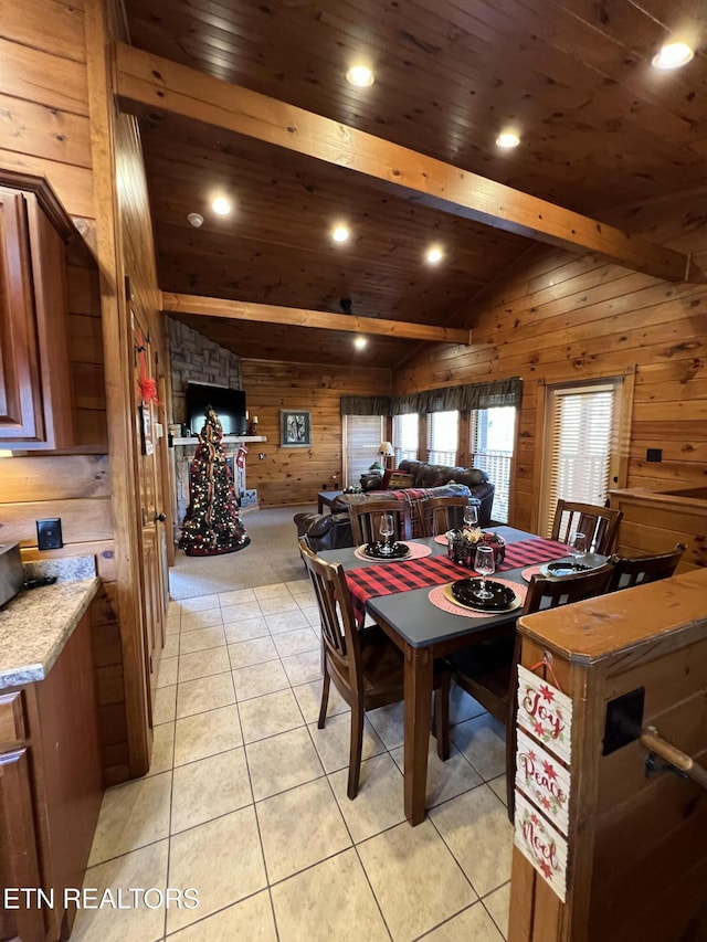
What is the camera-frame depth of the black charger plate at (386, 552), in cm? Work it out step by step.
Edge pixels: (363, 550), (409, 550)
Actual size across the line of sight ≈ 26.3 cm
Size in the image = 409 − 363 = 46 px
Focal length ≈ 380 px
Depth = focal length × actual size / size in the image = 380 × 26.3 / 46 = 217.3 cm
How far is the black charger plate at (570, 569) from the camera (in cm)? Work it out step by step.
Edge pixels: (541, 573), (587, 565)
Actual size across the line of sight ≈ 22.8 cm
Size in the image = √((587 − 541)² + (573 − 565)²) = 47 px
Depth = focal length × actual size / size in the image = 380 × 22.8 / 47 = 184.3 cm
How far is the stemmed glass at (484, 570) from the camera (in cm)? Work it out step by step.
Edge pixels: (484, 545), (484, 602)
Actual size across the line of sight ≈ 24.8 cm
Size in the image = 602 − 545 = 57 px
Depth = focal length × actual size / size in the image = 380 × 24.8 / 57 = 165.3 cm
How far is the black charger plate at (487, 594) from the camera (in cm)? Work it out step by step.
Edge pixels: (450, 590), (516, 597)
Actual size across the line of sight ≈ 27.5 cm
Size in the image = √((516 − 450)² + (597 − 590)²) = 66 px
Depth = focal length × actual size / size in the image = 380 × 27.5 / 66 = 158.3 cm
